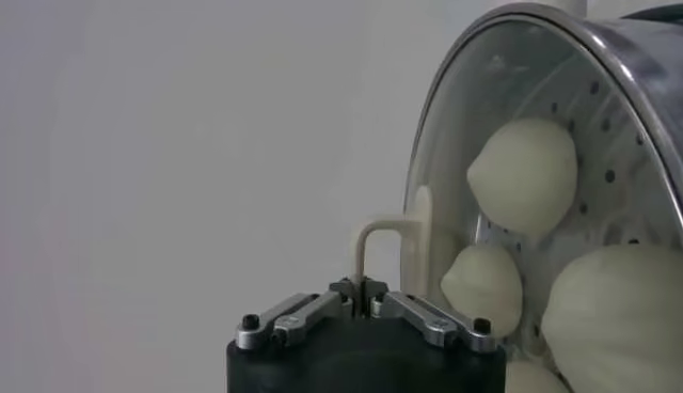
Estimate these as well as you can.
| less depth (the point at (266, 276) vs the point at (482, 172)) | the point at (482, 172) |
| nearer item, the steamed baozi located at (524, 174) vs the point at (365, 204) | the steamed baozi located at (524, 174) |
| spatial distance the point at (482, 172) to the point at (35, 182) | 56.3 centimeters |
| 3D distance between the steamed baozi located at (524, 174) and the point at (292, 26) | 38.7 centimeters |
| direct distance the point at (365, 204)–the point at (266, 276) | 17.8 centimeters |
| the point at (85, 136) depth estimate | 47.5 centimeters |
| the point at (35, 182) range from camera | 47.2 centimeters |
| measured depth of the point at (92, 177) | 47.9 centimeters |
